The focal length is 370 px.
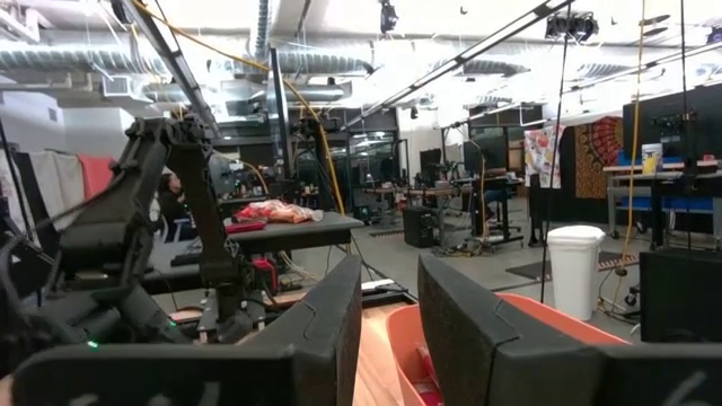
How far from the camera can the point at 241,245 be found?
3.310 feet

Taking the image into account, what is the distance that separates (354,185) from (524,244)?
2.489m

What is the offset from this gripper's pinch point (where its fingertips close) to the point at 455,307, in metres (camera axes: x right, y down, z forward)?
(0.009, 0.003, -0.035)

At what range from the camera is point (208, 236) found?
0.660m

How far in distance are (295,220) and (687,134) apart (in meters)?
2.436

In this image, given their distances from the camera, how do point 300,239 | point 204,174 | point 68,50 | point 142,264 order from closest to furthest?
point 142,264 < point 204,174 < point 300,239 < point 68,50

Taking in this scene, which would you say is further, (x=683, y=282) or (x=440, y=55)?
(x=440, y=55)

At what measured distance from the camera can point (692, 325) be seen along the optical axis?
1.715 meters

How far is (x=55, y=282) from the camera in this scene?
0.336 metres

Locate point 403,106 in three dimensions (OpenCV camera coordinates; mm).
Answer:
(659, -1441, 5392)

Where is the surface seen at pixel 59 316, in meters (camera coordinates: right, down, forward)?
(-0.260, 0.098, 0.314)

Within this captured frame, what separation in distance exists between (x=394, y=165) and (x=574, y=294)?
3476mm

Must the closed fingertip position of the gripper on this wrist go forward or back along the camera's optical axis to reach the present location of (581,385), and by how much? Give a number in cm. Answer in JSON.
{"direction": "back", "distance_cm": 6.9}

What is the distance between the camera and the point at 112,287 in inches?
13.94

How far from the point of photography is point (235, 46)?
4.125 m

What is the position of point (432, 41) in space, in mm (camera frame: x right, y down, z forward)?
(946, -2083, 4648)

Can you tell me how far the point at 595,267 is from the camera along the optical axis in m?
2.359

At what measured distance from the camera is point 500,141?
4.421m

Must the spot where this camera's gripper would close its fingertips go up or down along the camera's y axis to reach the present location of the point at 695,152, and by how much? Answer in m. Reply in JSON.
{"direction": "up", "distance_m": 0.324}

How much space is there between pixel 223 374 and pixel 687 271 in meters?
2.345

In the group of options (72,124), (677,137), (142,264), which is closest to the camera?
(142,264)

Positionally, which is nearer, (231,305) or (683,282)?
(231,305)

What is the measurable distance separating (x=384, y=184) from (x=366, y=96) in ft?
4.329

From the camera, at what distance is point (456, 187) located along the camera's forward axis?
440.0 centimetres

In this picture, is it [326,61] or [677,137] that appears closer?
[677,137]

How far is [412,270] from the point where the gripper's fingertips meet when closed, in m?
3.629

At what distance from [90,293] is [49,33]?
15.218 ft
